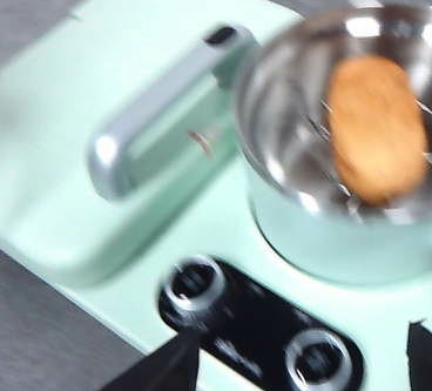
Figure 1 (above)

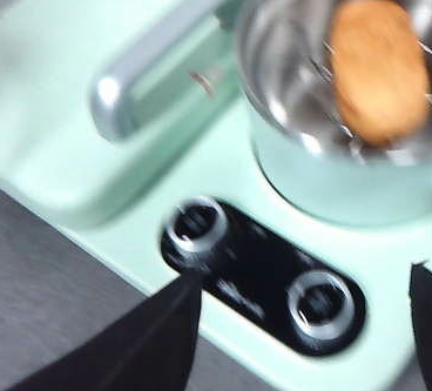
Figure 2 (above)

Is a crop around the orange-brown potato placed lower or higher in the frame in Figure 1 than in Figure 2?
lower

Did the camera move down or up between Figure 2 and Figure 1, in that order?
up

